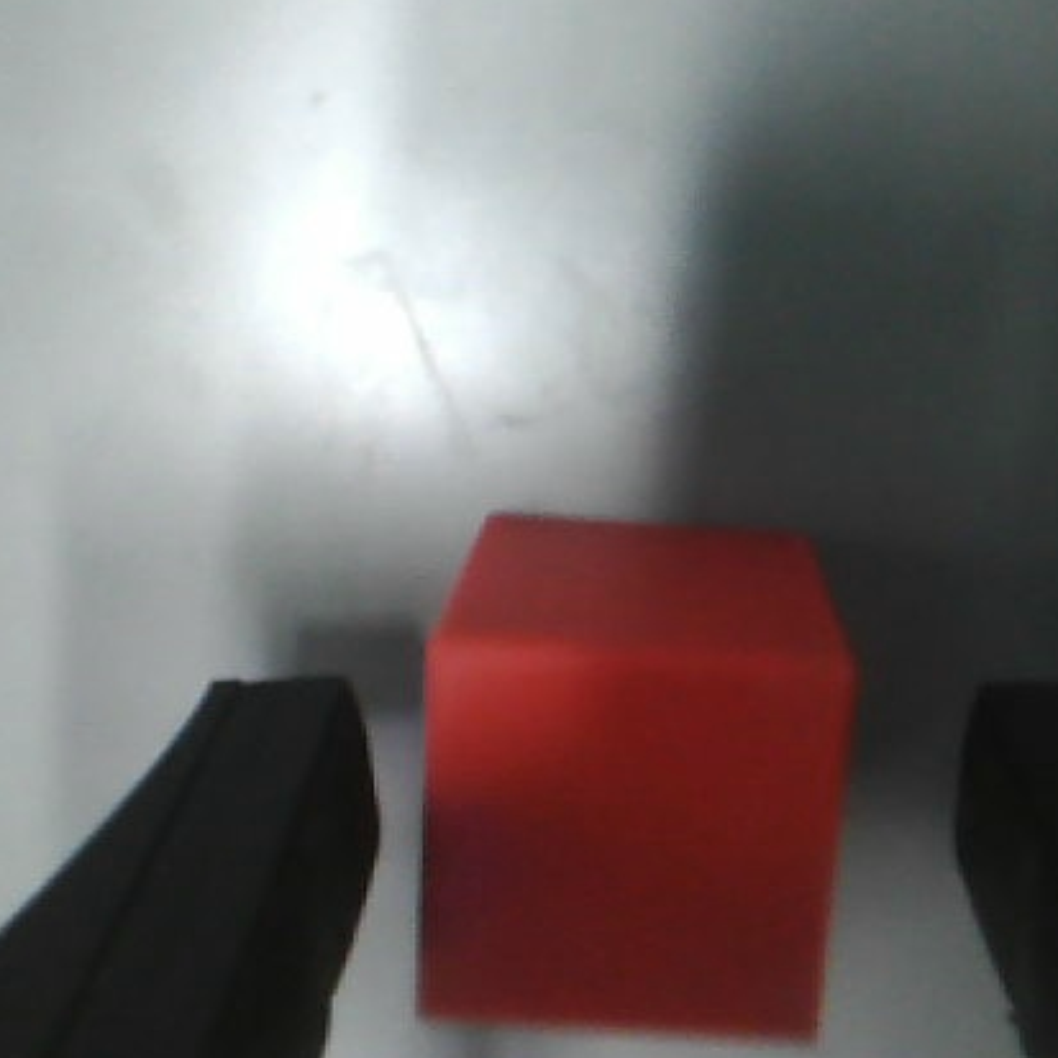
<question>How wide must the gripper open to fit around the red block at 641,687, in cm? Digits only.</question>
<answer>3.3</answer>
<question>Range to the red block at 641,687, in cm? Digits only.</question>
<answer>10.1</answer>
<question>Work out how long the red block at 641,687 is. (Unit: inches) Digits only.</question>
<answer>1.9</answer>
